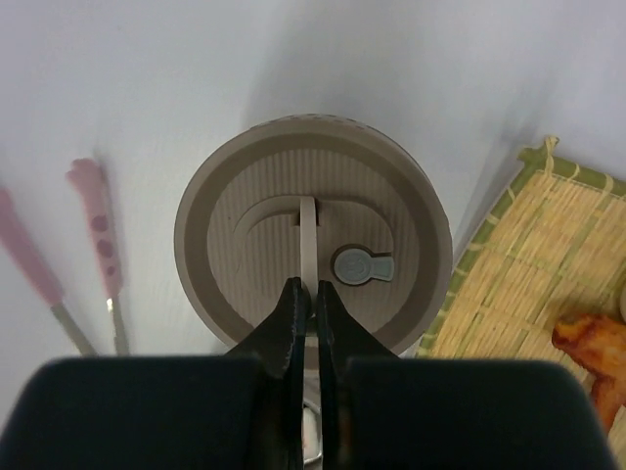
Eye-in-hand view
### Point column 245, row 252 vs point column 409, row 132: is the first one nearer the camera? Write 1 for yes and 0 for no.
1

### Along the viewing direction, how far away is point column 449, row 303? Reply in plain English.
The camera is 25.3 cm from point column 449, row 303.

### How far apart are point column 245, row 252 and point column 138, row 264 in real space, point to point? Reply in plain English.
~15.7 cm

